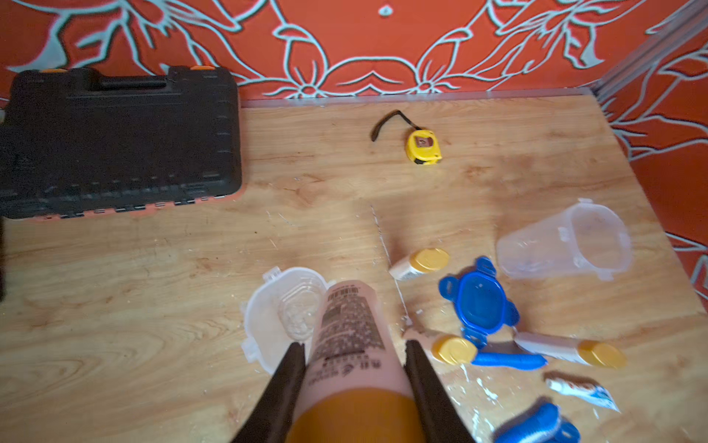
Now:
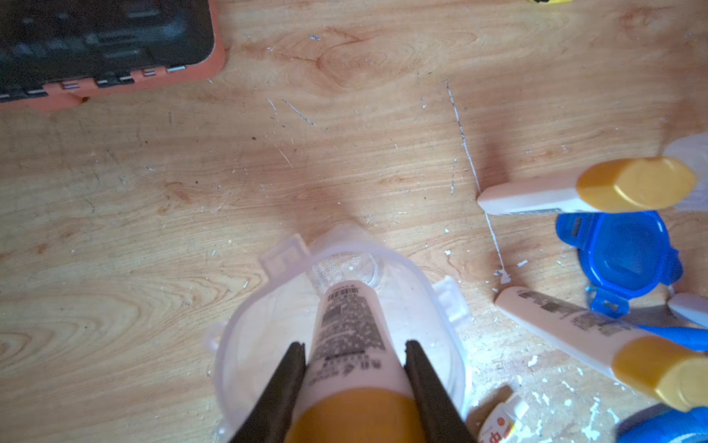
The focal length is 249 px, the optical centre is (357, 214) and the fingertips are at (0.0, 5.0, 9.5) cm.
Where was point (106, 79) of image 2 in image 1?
[180, 201]
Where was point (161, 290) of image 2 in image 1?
[182, 329]
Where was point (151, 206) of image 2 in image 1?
[186, 272]
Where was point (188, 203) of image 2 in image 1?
[209, 271]
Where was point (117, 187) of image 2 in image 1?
[166, 260]
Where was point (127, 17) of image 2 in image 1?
[202, 177]
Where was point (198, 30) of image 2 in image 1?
[235, 180]
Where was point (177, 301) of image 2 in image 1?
[192, 336]
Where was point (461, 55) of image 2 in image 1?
[378, 189]
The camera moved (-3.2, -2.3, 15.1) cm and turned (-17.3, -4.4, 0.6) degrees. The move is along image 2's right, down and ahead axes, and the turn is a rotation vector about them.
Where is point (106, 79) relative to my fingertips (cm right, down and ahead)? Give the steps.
Match in image 1: (180, 201)
Lens distortion: small
With the camera's turn undone = (180, 201) rotated by (17.3, 4.4, -0.6) degrees = (197, 127)
Disparity in x = 197 − 106 = 91 px
Pixels from centre = 197 − 357 = -160 px
Depth = (focal length × move right − pixels from centre × move ahead) / disparity = (249 × (-3.2) − (-160) × 15.1) / 91 = (-796.8 − (-2416)) / 91 = 1619.2 / 91 = 17.8 cm
Right of the camera ≈ -18.1 cm
Down from the camera ≈ -9.1 cm
From the fingertips = (right, down, depth) − fingertips = (-18.1, -9.1, 17.8) − (0.0, 5.0, 9.5) = (-18.1, -14.1, 8.3) cm
Would the fingertips close on that exact spot? no
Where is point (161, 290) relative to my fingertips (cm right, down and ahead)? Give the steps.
Match in image 1: (182, 329)
Lens distortion: small
With the camera's turn undone = (182, 329) rotated by (17.3, 4.4, -0.6) degrees = (223, 245)
Disparity in x = 223 − 161 = 62 px
Pixels from centre = 223 − 357 = -134 px
Depth = (focal length × move right − pixels from centre × move ahead) / disparity = (249 × (-3.2) − (-134) × 15.1) / 62 = (-796.8 − (-2023.4)) / 62 = 1226.6 / 62 = 19.8 cm
Right of the camera ≈ -15.7 cm
Down from the camera ≈ 5.7 cm
From the fingertips = (right, down, depth) − fingertips = (-15.7, 5.7, 19.8) − (0.0, 5.0, 9.5) = (-15.7, 0.7, 10.3) cm
Would the fingertips close on that exact spot? no
